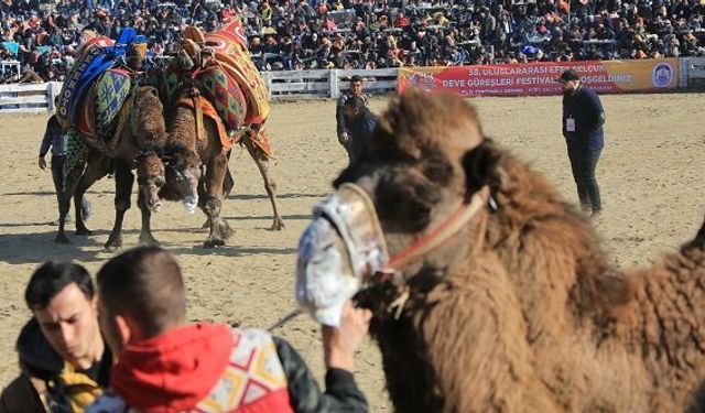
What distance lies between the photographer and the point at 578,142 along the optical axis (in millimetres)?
11758

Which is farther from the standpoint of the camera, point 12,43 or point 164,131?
point 12,43

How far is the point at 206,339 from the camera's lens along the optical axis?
2531 mm

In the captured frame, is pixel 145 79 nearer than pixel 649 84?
Yes

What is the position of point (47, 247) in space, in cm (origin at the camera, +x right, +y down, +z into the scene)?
(-350, 47, 1184)

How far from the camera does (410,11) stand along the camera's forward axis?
128 feet

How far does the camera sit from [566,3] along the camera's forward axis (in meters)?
37.0

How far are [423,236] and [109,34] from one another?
3723cm

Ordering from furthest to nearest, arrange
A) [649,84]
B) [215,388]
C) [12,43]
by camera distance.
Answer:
[12,43], [649,84], [215,388]

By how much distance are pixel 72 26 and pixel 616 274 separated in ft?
130

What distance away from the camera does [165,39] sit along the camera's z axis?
3856 cm

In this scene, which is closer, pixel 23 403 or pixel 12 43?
pixel 23 403

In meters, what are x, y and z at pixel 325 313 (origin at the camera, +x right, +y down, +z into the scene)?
(-0.07, 0.29, 2.79)

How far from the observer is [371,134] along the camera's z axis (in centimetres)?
313

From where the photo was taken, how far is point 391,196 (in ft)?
9.59

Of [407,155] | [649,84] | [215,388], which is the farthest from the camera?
[649,84]

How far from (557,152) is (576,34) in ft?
54.1

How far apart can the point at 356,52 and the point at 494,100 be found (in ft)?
27.2

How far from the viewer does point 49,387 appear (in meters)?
3.17

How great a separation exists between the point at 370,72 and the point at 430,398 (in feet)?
91.4

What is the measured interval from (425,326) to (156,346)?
2.57 feet

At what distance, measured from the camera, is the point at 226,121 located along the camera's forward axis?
11.7 meters

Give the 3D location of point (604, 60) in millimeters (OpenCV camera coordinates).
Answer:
(7518, -4376, 30781)
